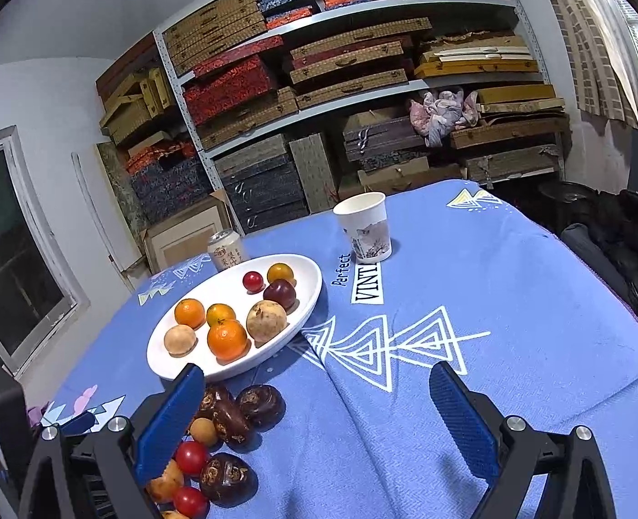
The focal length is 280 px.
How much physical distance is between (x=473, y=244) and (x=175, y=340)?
41.4 cm

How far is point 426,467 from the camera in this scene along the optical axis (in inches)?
5.08

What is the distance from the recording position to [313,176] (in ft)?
4.539

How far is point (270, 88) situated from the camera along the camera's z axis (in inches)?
42.56

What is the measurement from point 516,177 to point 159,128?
209.5 centimetres

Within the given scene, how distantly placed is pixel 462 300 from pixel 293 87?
4.248ft

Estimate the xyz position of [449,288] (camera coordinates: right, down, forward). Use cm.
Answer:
(14.3, 3.0, 28.1)

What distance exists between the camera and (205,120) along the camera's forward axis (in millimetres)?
1173

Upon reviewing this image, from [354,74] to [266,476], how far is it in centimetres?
143.9

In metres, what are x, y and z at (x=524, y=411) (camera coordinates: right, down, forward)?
(0.143, 0.100, 0.132)

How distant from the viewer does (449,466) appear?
4.89 inches

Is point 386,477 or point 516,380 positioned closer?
point 386,477

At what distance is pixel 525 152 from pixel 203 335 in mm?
1483

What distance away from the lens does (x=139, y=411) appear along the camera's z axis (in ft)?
0.221

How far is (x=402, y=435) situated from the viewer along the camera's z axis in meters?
0.156

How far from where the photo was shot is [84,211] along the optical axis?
1158 mm

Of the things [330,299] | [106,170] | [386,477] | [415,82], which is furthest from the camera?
[106,170]

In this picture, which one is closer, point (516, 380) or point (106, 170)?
point (516, 380)

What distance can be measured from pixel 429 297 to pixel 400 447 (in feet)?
0.567

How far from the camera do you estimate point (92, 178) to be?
3.967ft

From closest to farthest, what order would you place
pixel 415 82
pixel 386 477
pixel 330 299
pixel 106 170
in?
pixel 386 477 < pixel 330 299 < pixel 415 82 < pixel 106 170

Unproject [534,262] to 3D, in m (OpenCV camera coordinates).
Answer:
(0.254, -0.004, 0.259)

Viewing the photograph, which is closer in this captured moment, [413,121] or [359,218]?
[359,218]
